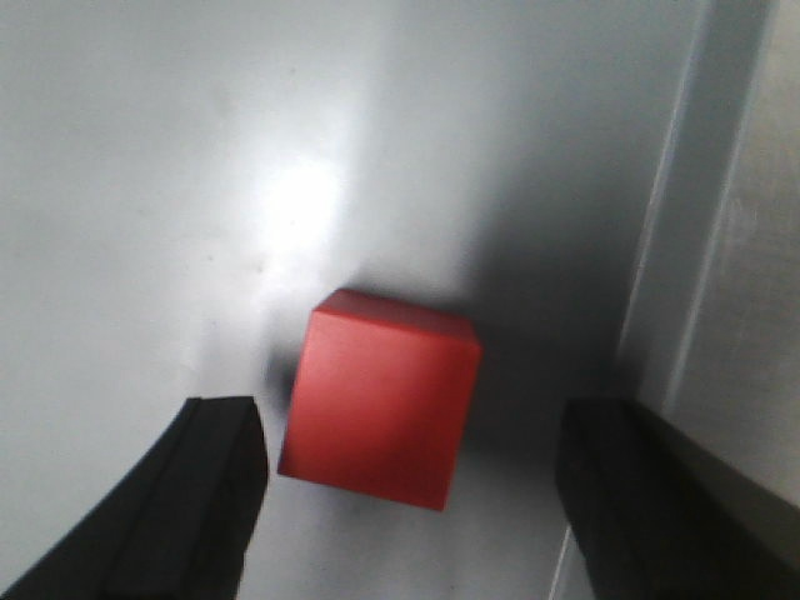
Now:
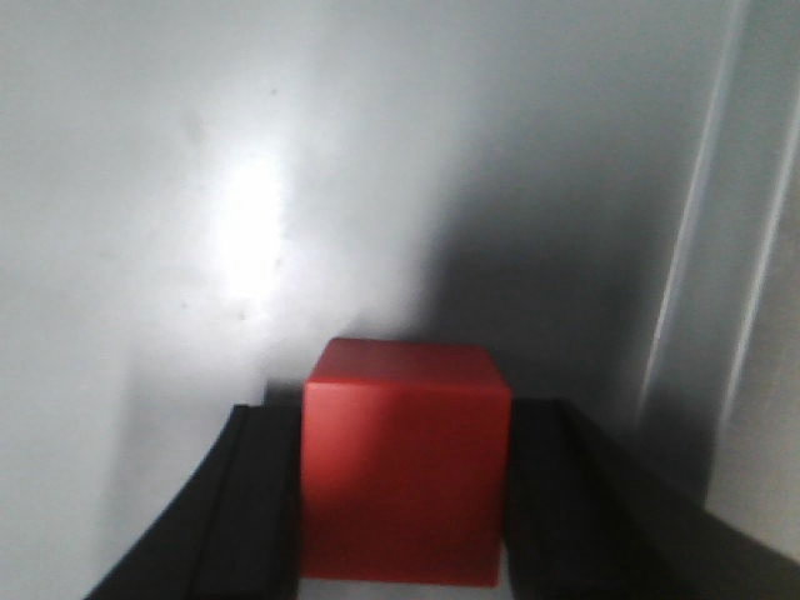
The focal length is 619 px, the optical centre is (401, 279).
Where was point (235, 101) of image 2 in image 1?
[259, 79]
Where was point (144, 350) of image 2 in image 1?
[174, 296]
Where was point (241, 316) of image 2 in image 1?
[260, 269]
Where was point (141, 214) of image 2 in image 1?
[175, 176]
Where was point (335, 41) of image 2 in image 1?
[348, 28]
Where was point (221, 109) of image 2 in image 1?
[247, 86]
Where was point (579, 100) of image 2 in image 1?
[563, 85]
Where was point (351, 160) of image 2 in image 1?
[359, 134]
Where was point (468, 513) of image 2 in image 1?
[443, 433]
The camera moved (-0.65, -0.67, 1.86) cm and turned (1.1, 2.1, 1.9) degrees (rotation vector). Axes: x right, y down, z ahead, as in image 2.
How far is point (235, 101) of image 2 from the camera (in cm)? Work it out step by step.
Match in image 1: (259, 79)
Lens distortion: small
With the camera's turn undone = (259, 79) rotated by (-1.1, -2.1, -1.9) degrees = (229, 95)
Parallax in x = 229 - 235 = -6 px, too small to triangulate
Estimated depth ~ 13.8 cm
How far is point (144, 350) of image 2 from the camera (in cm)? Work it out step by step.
Match in image 1: (174, 296)
Lens distortion: small
With the camera's turn undone = (174, 296) rotated by (-1.1, -2.1, -1.9) degrees = (149, 316)
Parallax in y = 316 - 350 = -34 px
Pixels from centre = 316 - 279 = 37 px
Depth = (focal length * move down - pixels from centre * move ahead) / parallax = (619 * (-0.67) - 37 * 1.86) / (-34) = (-414.73 - 68.82) / (-34) = -483.55 / (-34) = 14.2 cm
